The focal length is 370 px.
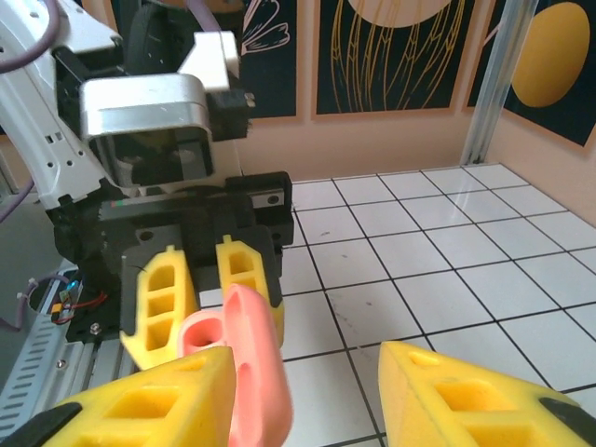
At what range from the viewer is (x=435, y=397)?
6.3 centimetres

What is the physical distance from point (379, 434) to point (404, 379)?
0.333 metres

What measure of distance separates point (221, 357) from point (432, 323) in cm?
43.5

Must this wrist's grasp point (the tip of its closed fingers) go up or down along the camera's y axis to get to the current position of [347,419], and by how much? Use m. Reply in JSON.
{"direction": "down", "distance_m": 0.157}

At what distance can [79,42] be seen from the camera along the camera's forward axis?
0.264 metres

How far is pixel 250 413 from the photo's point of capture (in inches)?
4.47

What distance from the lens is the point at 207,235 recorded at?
7.40 inches

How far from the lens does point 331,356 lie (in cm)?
42.3

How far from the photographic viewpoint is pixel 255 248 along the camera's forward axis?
169 mm

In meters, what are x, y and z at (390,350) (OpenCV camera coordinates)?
(0.021, 0.028, 0.083)

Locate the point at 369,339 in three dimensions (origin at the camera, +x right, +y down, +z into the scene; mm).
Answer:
(86, 135, 443)

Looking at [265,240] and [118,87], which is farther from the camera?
[265,240]

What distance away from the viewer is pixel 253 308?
13.0 centimetres

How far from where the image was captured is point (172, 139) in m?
0.130

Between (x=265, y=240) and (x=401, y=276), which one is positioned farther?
(x=401, y=276)

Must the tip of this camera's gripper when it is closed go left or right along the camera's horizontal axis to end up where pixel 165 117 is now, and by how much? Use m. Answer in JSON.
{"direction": "left", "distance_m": 0.047}

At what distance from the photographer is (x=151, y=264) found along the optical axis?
15.9cm

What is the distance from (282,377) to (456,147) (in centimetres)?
89.5

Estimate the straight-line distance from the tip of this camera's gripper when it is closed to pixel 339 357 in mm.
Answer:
353

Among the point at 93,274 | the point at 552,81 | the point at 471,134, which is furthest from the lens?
the point at 471,134

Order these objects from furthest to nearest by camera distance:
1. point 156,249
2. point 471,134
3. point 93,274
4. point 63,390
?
point 471,134 → point 93,274 → point 63,390 → point 156,249

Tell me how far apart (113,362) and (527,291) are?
542 mm

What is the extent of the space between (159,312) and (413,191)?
0.653m

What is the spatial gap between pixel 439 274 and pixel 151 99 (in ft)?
1.637

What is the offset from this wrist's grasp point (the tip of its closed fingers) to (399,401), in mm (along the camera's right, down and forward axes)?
(19, 2, -17)

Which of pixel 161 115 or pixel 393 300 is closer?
pixel 161 115

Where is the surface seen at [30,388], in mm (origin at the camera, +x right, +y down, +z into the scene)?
(-284, 171, 387)
